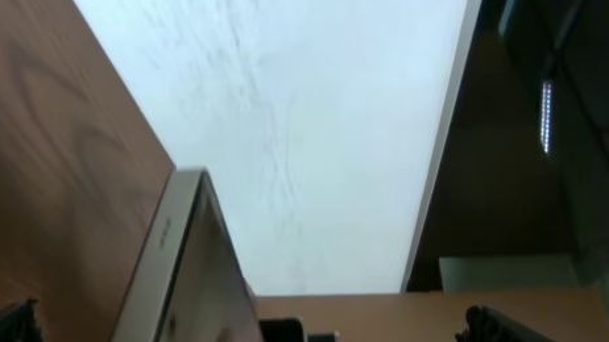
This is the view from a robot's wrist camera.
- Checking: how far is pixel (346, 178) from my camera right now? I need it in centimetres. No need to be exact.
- Pixel (346, 178) sits about 64 cm away.
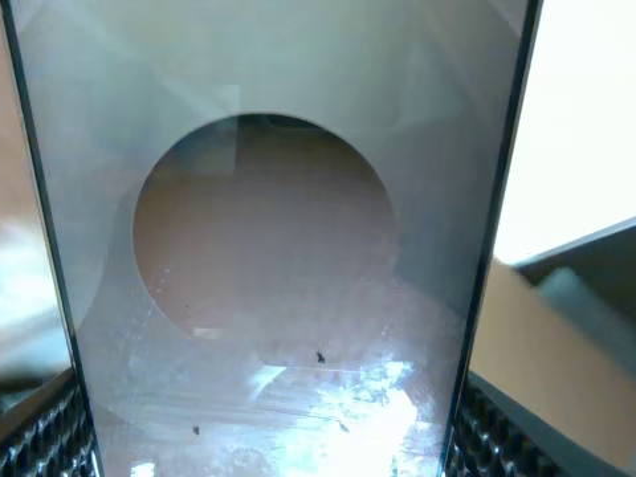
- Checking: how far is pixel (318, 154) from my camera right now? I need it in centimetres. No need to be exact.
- Pixel (318, 154) sits about 7 cm away.
